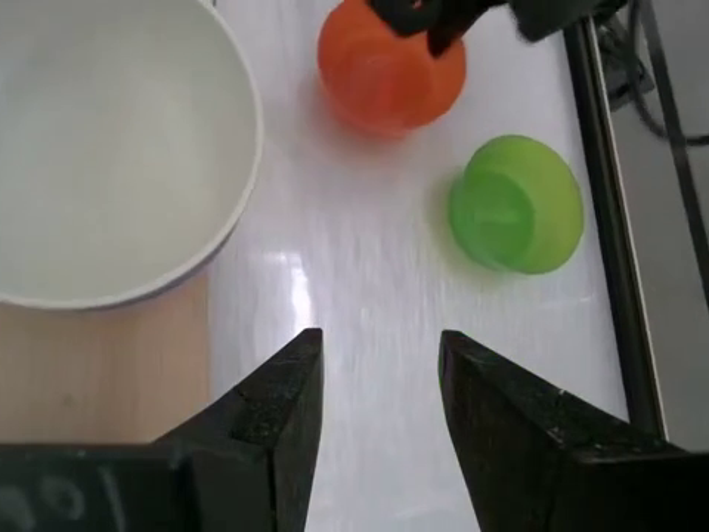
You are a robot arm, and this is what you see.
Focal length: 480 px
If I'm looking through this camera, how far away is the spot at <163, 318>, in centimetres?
30.7 centimetres
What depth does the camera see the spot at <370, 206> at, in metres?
0.418 metres
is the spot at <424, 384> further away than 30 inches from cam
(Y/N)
N
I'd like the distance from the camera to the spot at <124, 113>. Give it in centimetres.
23.9 centimetres
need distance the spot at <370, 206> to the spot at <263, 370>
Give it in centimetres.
34.4 centimetres
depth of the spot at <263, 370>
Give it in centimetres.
8.2 centimetres
